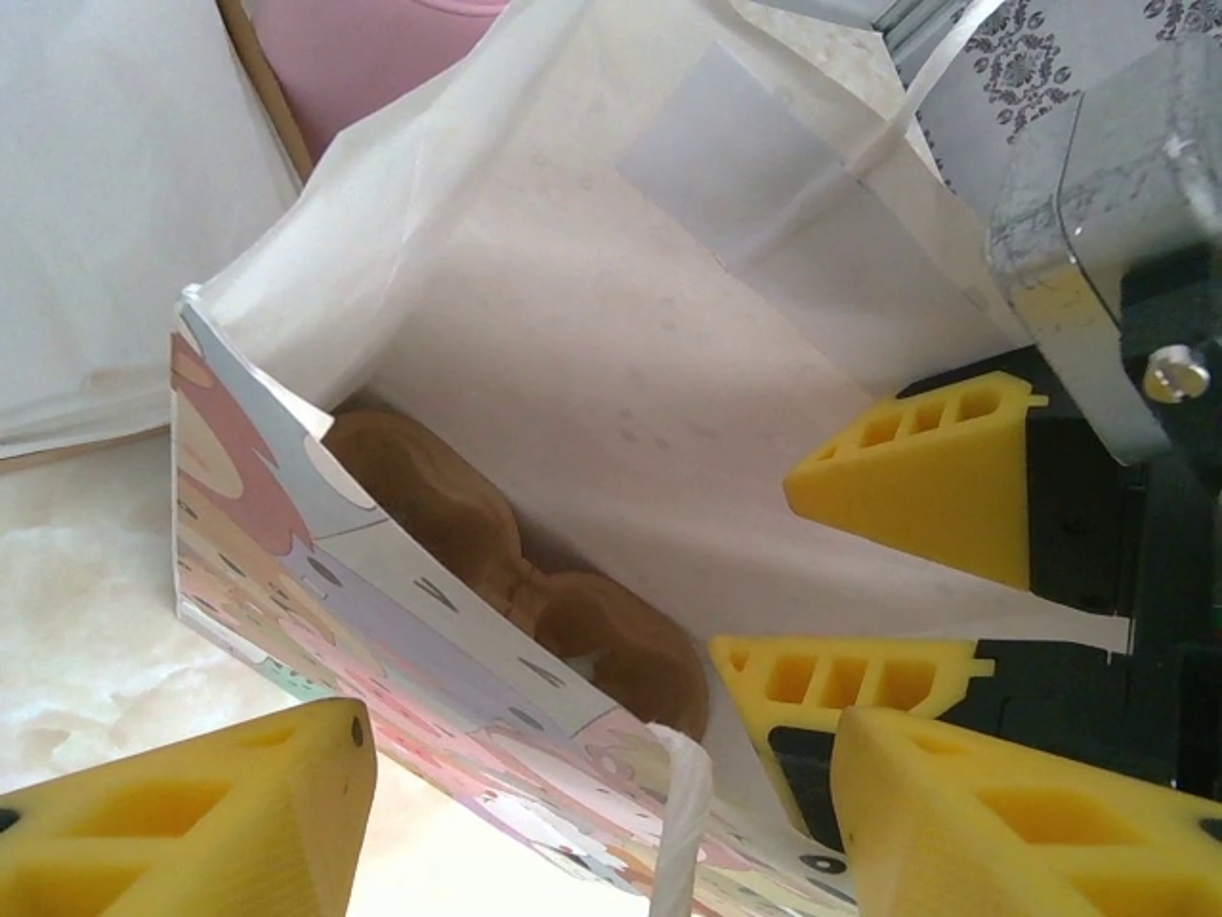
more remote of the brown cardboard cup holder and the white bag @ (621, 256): brown cardboard cup holder
